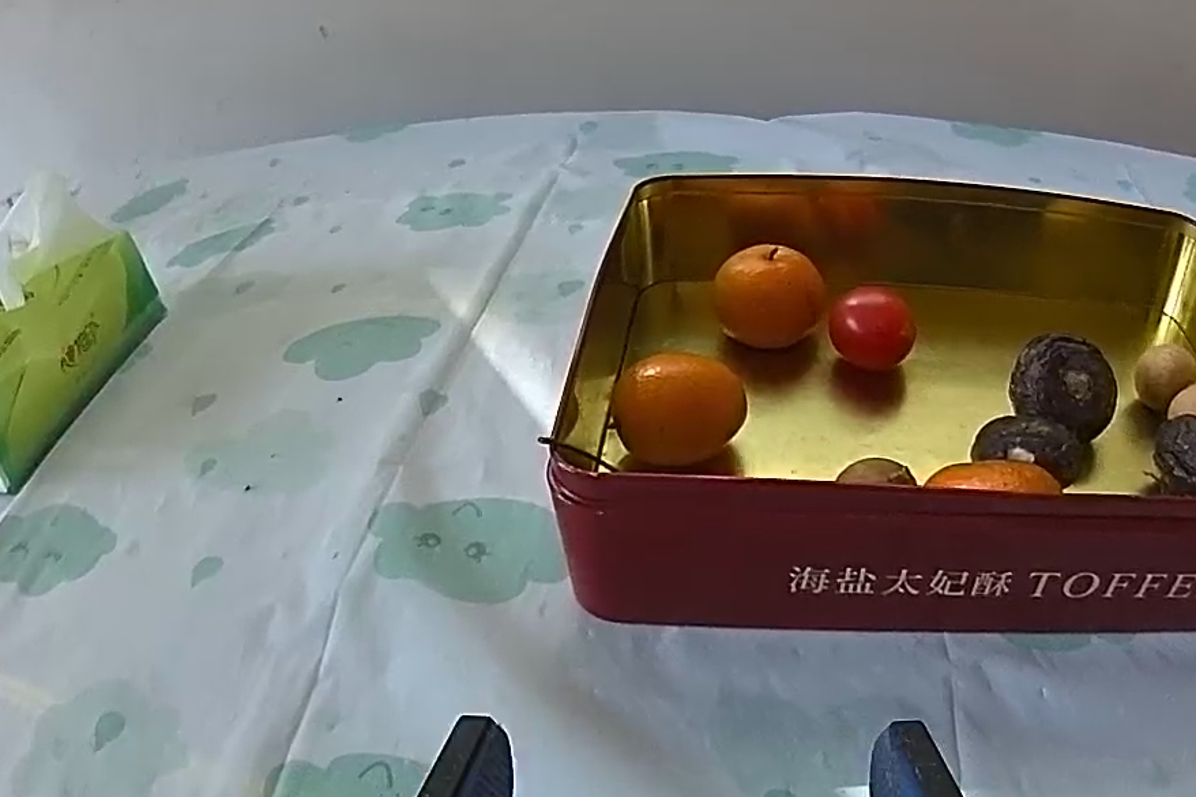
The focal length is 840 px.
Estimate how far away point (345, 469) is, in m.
0.270
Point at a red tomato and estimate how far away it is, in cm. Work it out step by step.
Pixel: (875, 330)
Opposite edges: (841, 297), (903, 358)
Span in the image = √((903 - 841)² + (358 - 297)²) = 87 px
Actual span ≈ 3.1 cm
Distance from the camera = focal length · actual span / span in the image = 840 · 3.1 / 87 = 29.9 cm
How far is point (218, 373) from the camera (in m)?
0.319
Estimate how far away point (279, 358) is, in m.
0.324
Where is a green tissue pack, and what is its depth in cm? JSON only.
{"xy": [57, 299], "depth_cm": 29.1}
